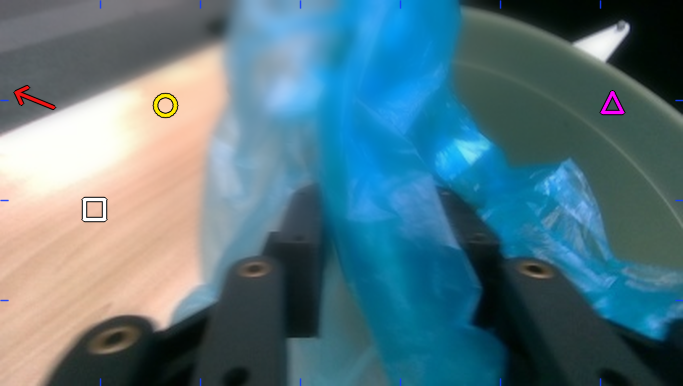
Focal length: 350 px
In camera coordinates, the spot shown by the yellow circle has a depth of 368mm.
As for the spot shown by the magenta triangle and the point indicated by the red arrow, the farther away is the point indicated by the red arrow.
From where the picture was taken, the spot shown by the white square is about 283mm away.
